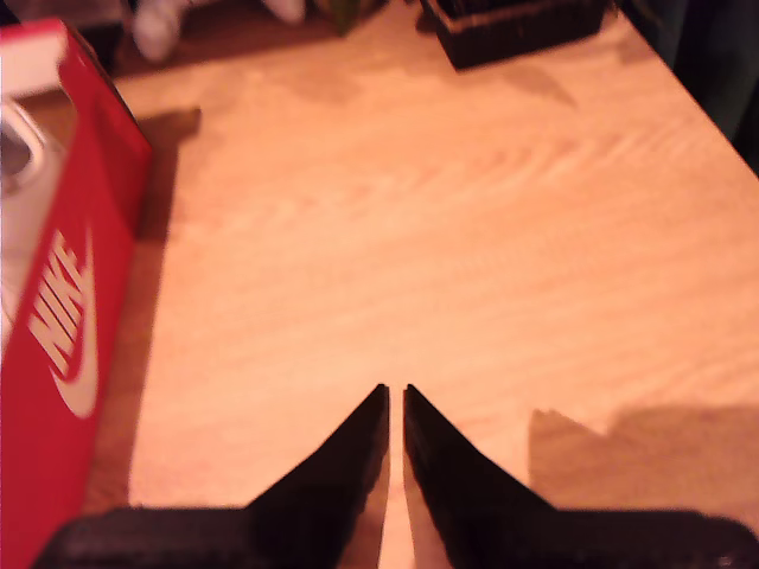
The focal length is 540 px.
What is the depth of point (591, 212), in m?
0.324
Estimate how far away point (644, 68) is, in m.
0.387
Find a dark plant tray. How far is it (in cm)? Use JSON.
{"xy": [478, 30], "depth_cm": 38.7}
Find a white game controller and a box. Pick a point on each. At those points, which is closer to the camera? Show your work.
White game controller: at (157, 29), depth ≈ 48.0 cm
Box: at (69, 236), depth ≈ 29.9 cm
Depths: 29.9 < 48.0
Answer: box
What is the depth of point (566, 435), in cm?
25.6
